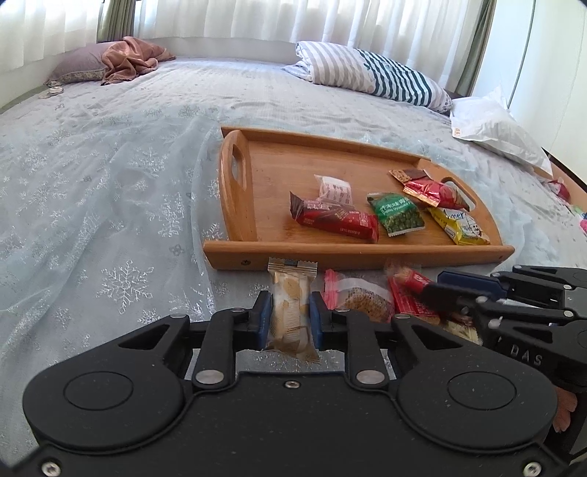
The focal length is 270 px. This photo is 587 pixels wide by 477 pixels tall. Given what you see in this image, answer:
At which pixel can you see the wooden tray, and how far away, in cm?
(278, 253), 20.1 cm

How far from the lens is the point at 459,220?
0.30m

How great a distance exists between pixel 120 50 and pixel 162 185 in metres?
1.13

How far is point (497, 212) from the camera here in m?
0.40

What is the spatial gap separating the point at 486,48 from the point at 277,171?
1.95 metres

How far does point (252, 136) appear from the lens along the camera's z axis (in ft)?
1.25

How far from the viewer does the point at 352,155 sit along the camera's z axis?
16.45 inches

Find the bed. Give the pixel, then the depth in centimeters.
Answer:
[110,205], 22.4 centimeters

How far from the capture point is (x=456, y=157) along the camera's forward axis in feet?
1.75

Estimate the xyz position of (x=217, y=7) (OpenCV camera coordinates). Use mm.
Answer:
(-426, -1274, 1121)

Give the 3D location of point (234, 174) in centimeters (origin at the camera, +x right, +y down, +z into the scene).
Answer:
(-6.5, -6.4, 30.1)

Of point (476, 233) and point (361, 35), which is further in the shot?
point (361, 35)

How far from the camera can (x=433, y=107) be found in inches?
48.56

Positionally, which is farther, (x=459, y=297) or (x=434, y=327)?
(x=459, y=297)

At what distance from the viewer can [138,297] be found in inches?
6.52

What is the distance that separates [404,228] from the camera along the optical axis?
0.27 m

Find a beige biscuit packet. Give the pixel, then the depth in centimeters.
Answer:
[291, 305], 14.6 centimeters

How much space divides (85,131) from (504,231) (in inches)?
28.55

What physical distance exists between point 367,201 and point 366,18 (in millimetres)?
1591

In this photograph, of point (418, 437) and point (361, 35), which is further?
point (361, 35)
